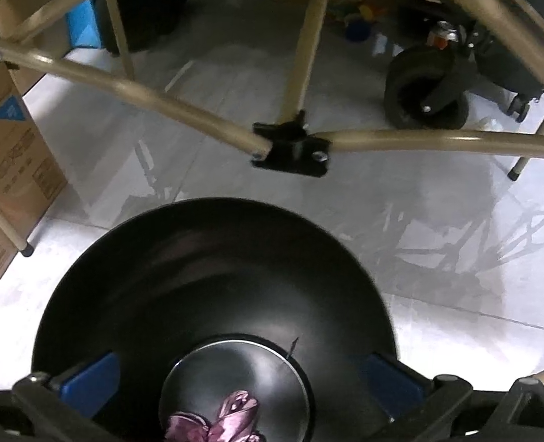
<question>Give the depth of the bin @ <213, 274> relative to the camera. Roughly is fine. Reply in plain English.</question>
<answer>From the lens, the bin @ <213, 274> is about 318 millimetres away.</answer>
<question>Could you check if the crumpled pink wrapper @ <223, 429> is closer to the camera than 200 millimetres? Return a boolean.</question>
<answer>false</answer>
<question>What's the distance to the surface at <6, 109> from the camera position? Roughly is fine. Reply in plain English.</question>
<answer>The distance from the camera to the surface at <6, 109> is 433 millimetres.</answer>
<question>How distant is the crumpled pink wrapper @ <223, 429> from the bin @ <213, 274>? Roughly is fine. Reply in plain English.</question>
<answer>Between the bin @ <213, 274> and the crumpled pink wrapper @ <223, 429>, the distance is 191 millimetres.</answer>
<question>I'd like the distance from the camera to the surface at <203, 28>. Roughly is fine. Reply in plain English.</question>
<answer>The z-distance from the camera to the surface at <203, 28> is 951 millimetres.</answer>
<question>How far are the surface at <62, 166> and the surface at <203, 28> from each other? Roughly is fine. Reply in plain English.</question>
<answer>From the surface at <62, 166> to the surface at <203, 28> it is 569 millimetres.</answer>
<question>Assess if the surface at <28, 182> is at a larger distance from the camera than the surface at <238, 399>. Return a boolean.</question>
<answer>true</answer>
